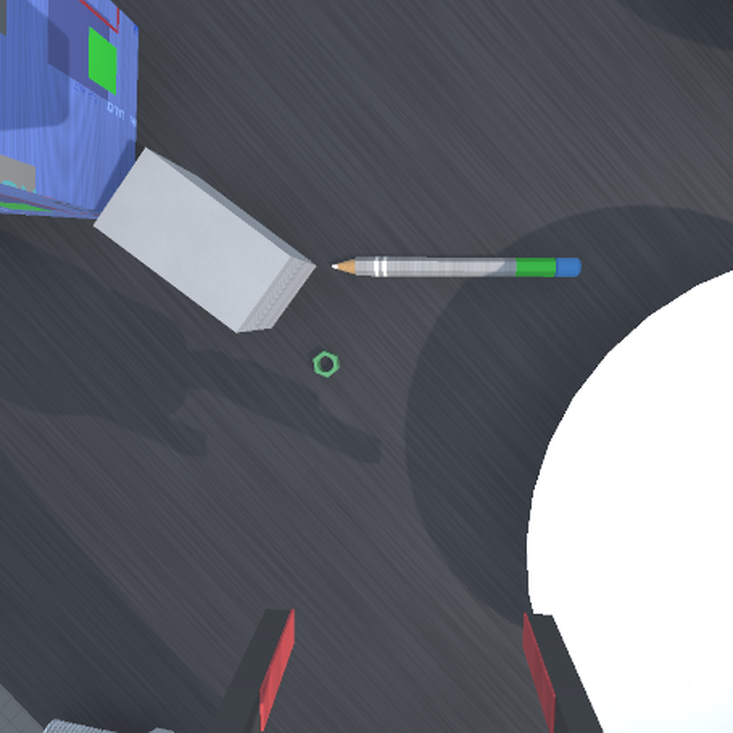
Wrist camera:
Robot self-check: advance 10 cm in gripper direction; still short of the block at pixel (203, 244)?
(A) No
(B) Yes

(A) No

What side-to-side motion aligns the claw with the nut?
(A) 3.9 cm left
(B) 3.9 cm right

(A) 3.9 cm left

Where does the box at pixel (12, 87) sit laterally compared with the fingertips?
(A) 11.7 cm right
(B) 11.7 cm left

(B) 11.7 cm left

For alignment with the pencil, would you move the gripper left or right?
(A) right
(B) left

(A) right

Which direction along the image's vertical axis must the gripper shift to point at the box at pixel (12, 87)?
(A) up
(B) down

(A) up

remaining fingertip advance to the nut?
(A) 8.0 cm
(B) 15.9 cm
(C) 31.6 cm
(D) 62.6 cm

(A) 8.0 cm

